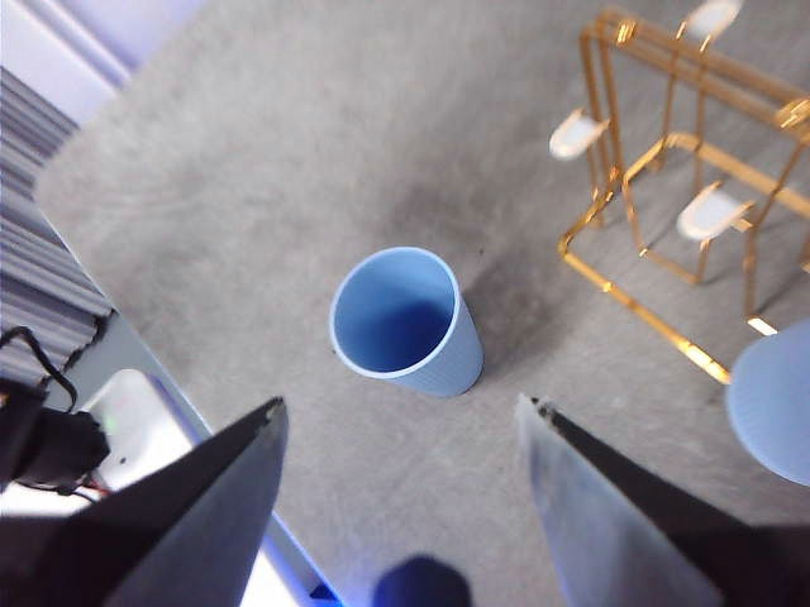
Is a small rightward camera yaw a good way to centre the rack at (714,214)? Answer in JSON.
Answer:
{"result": "yes"}
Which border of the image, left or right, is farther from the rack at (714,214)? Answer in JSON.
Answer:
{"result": "left"}
